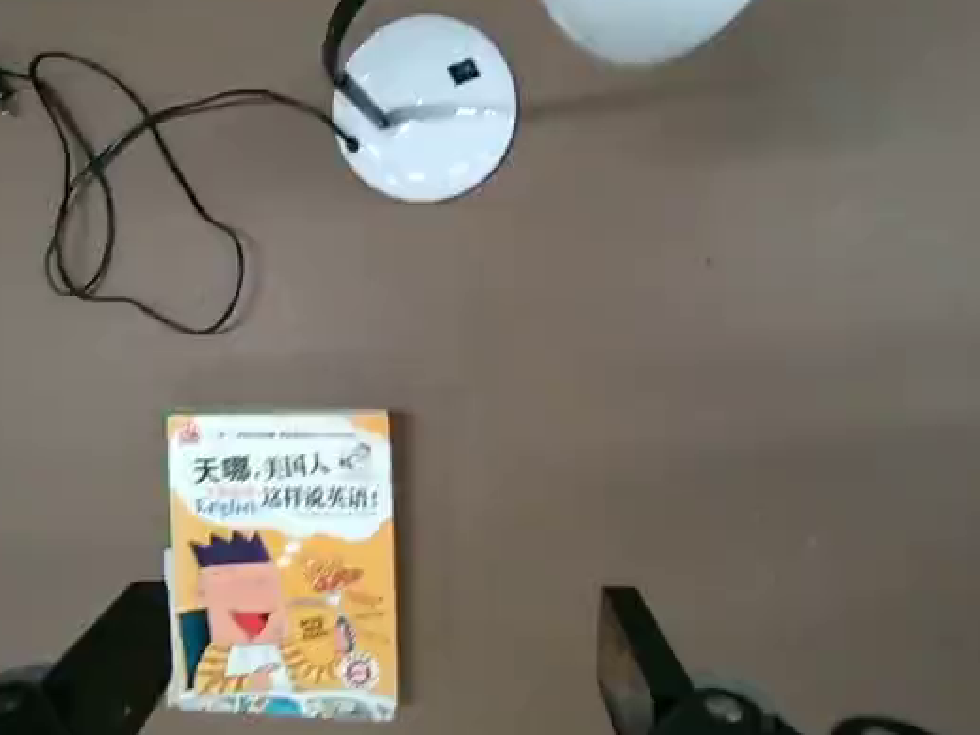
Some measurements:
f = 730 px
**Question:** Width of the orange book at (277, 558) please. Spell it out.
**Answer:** eighteen centimetres

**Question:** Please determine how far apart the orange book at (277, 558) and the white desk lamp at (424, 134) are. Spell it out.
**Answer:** thirty-five centimetres

